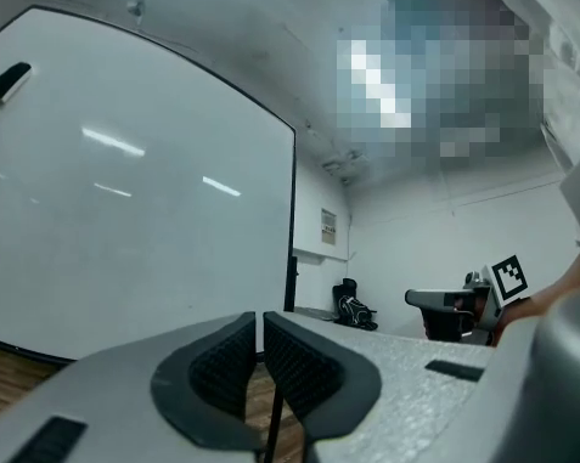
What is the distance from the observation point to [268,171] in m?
0.678

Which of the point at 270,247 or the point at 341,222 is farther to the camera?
the point at 341,222

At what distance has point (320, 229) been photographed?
10.133 ft

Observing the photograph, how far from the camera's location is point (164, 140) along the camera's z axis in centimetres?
40.2

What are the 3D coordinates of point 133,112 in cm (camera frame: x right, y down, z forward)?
(-41.0, -32.7, 32.8)

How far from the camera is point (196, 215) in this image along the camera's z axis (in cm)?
45.7

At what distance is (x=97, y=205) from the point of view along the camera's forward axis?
271mm

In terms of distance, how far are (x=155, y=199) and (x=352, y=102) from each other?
2912mm

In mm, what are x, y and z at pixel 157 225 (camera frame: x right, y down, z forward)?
(-325, -13, 380)

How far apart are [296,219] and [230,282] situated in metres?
2.198

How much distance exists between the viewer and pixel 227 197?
21.11 inches

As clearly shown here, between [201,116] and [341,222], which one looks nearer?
[201,116]

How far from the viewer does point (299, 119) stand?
2.337 metres

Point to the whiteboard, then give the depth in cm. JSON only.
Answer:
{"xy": [96, 195], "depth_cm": 26.9}

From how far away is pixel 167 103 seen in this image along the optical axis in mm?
405

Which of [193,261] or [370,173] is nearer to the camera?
[193,261]

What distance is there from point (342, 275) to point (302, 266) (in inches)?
47.88

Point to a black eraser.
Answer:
(11,80)

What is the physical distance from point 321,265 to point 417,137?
263.9 cm
